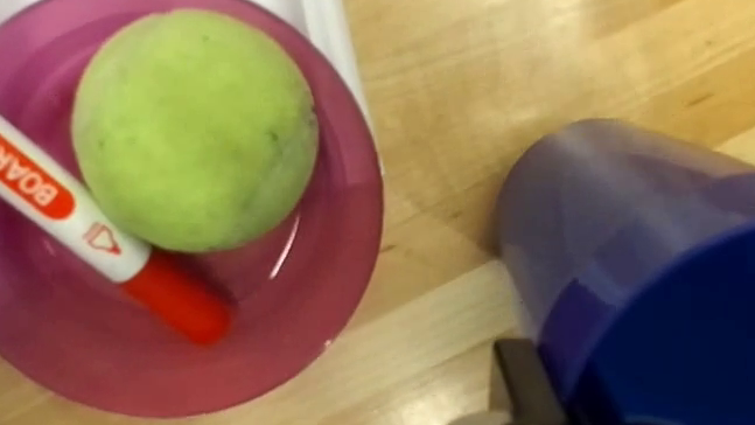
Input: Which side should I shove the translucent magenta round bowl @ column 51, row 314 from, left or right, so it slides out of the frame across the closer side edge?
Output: right
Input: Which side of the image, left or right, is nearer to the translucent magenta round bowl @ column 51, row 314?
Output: left
